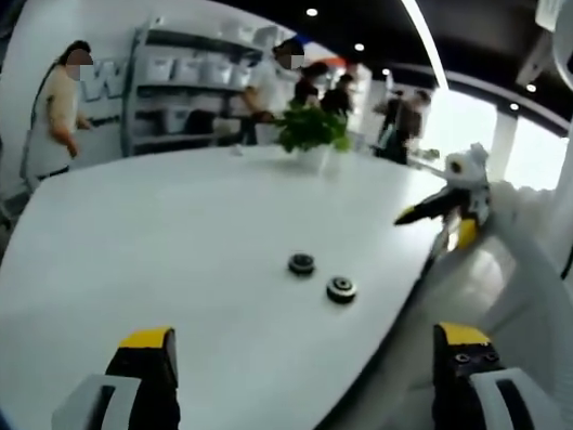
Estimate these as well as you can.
- depth of the point at column 257, row 409
A rough figure will do.
- 0.15 m.
- depth of the point at column 276, row 53
A rough figure will do.
- 1.50 m.
- depth of the point at column 320, row 378
A rough figure will do.
- 0.19 m.
